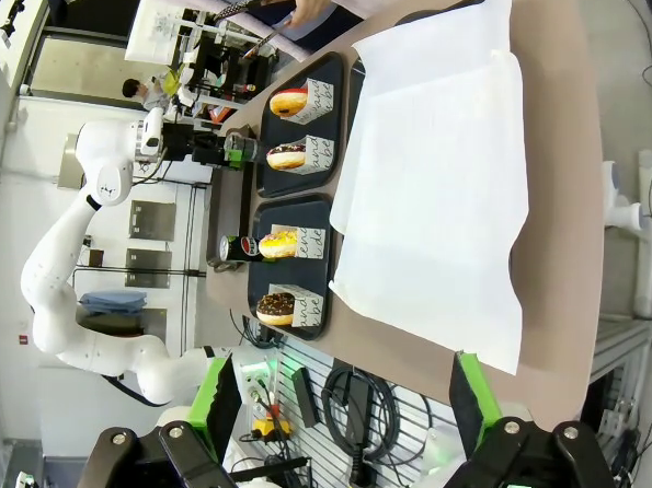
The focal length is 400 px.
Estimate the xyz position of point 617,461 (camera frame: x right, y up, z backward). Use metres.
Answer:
(0.782, -0.583, -0.739)

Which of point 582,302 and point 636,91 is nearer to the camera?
point 582,302

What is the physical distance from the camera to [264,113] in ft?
3.145

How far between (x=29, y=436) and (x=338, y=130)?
13.984 ft

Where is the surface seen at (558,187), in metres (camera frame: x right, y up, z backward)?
(0.231, 0.057, -0.346)

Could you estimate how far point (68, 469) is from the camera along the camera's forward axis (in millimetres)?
2827

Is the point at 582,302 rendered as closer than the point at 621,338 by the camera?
Yes

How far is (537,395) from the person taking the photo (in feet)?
1.129

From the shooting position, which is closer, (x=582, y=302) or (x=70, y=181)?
(x=582, y=302)

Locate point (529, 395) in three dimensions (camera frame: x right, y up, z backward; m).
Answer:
(0.210, -0.156, -0.351)

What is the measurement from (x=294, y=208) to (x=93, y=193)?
411 millimetres

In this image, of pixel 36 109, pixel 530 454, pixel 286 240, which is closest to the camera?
pixel 530 454

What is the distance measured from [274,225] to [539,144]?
545mm

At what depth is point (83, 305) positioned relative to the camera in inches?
118.32

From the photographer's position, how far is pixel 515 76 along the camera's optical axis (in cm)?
33.4

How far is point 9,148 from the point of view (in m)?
2.847

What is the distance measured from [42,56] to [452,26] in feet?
14.026

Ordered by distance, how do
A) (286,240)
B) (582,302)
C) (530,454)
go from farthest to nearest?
(286,240) → (582,302) → (530,454)

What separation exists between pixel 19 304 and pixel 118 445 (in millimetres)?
4031

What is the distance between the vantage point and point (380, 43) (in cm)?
54.3

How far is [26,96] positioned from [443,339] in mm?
4236

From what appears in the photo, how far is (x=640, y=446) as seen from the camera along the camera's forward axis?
0.775 m

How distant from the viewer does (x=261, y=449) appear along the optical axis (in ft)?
3.581
